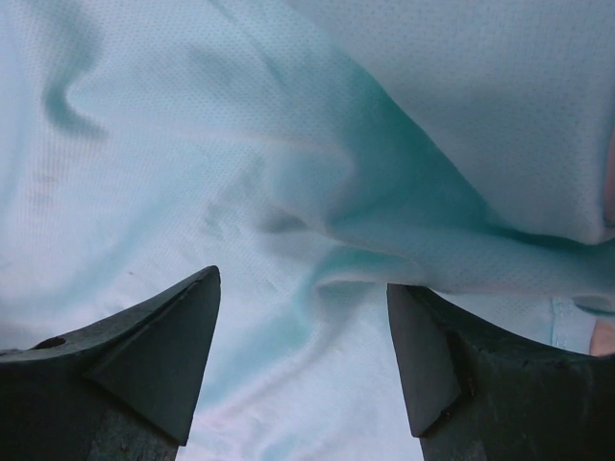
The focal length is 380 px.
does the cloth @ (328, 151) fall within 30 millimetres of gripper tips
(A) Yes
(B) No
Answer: (B)
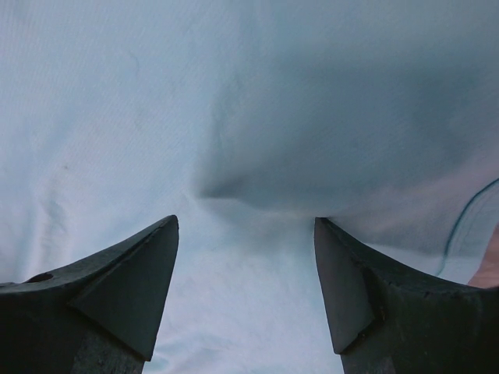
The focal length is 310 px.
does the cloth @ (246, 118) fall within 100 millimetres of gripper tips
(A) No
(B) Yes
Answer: (B)
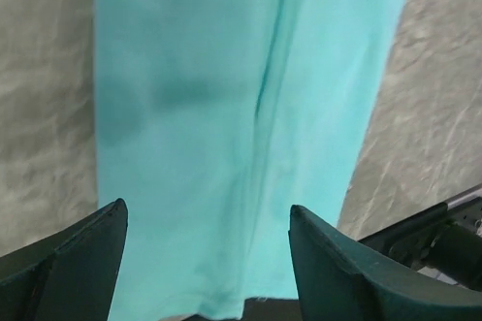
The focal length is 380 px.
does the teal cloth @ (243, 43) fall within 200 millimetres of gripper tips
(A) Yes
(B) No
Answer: (A)
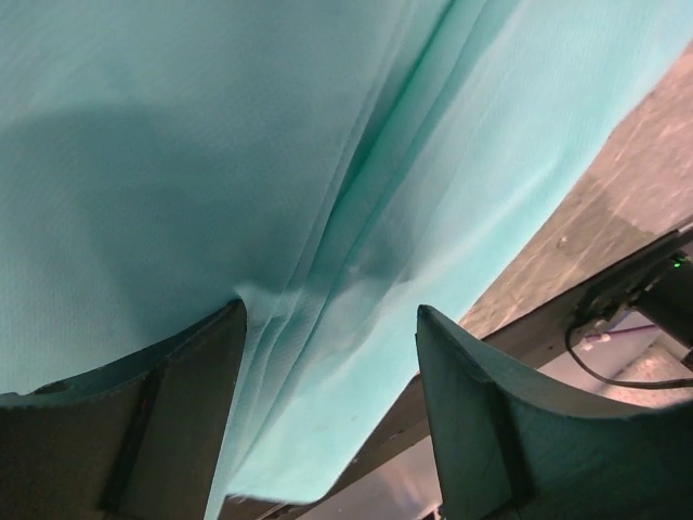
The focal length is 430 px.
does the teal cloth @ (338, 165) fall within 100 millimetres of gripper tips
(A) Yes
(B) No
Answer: (A)
